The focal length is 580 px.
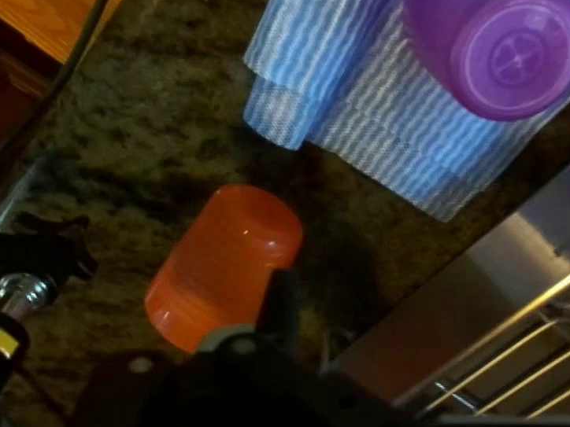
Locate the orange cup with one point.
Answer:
(227, 264)

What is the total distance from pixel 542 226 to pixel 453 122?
84 mm

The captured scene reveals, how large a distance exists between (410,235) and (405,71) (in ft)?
0.371

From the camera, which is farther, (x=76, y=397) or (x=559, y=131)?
(x=76, y=397)

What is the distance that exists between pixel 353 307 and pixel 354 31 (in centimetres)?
20.7

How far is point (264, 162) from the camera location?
36.0cm

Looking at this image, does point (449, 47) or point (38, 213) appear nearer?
point (449, 47)

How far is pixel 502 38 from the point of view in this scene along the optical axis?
0.729 feet

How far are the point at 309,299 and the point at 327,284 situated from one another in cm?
1.9

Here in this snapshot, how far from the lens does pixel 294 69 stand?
0.292 meters

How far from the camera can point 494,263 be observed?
29.1 centimetres

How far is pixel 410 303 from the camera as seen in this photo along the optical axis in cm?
33.1

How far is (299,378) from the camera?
0.098 metres

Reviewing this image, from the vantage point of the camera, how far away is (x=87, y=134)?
36.3 centimetres

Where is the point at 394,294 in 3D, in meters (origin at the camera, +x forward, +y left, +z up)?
(0.406, -0.078, -0.058)

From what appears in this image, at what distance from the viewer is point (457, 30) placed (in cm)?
22.7

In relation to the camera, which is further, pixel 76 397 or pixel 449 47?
pixel 76 397

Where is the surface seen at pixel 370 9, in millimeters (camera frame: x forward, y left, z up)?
(276, -41, 98)
